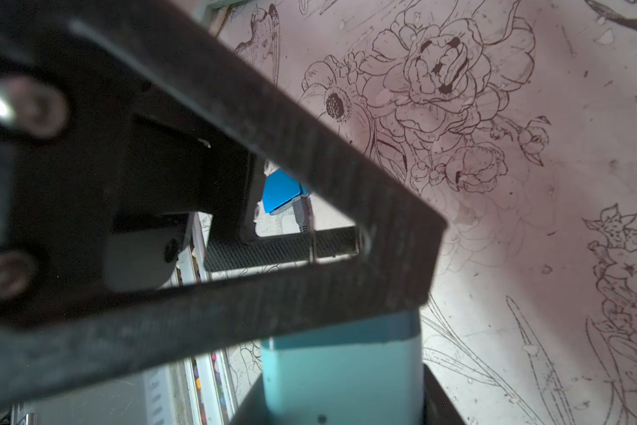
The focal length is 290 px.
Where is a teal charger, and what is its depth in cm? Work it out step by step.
Pixel: (342, 375)
Edges: (266, 402), (422, 386)
Apparent size = sqrt((422 - 266)^2 + (402 - 386)^2) = 157 px
True size ≈ 3.8 cm
Depth = focal length * true size / apparent size = 290 * 3.8 / 157 = 7.0 cm
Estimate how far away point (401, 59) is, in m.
0.206
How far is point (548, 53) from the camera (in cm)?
15.8
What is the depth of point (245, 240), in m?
0.119
